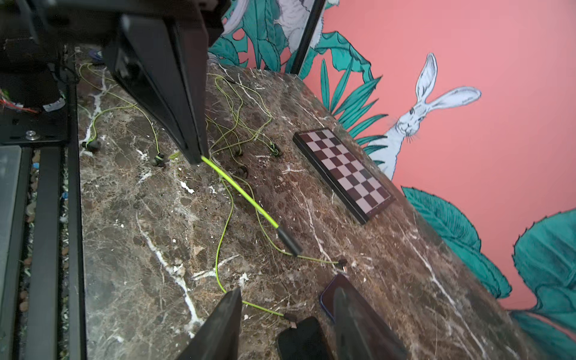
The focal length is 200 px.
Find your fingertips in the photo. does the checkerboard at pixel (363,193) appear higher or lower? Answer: Higher
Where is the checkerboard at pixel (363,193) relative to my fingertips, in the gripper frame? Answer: Right: 7.3 in; down: 5.8 in; forward: 14.6 in
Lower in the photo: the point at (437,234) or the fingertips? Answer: The fingertips
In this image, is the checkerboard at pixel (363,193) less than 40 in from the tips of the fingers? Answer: Yes
